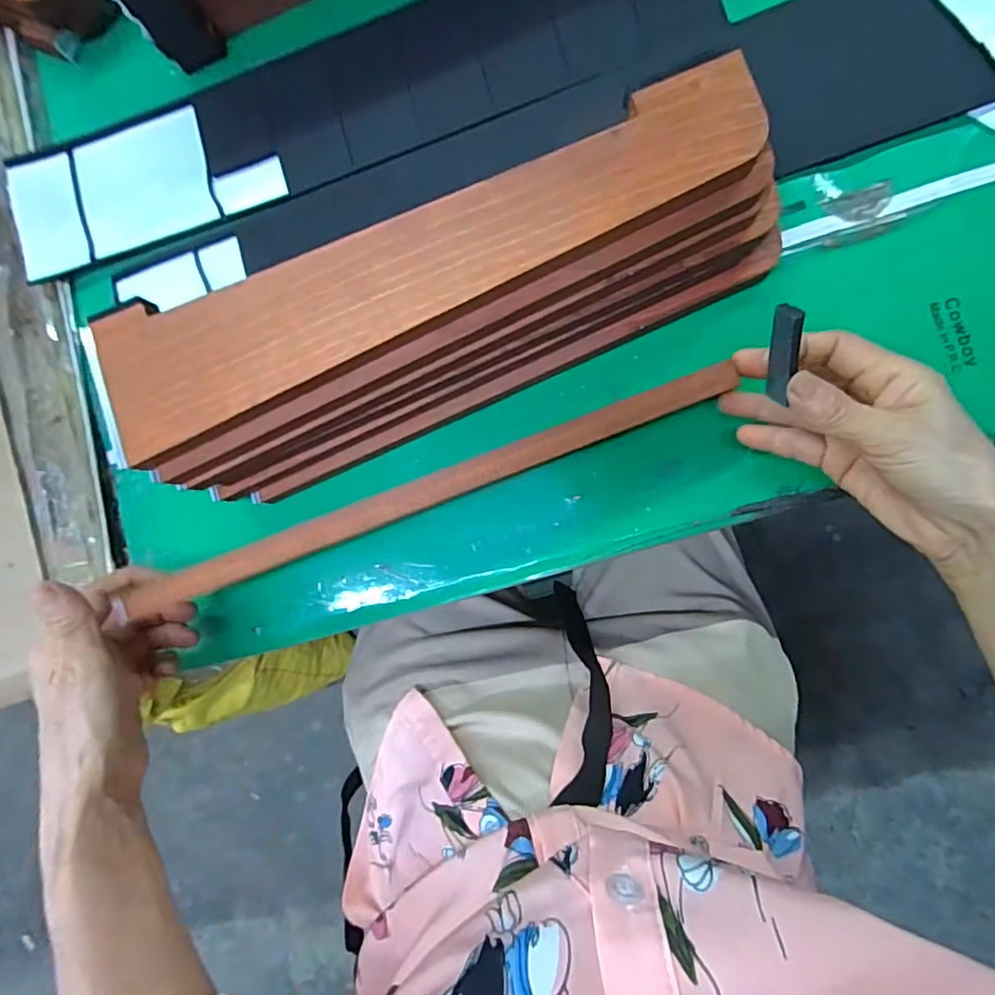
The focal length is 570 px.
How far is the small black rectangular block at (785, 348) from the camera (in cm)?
26.4
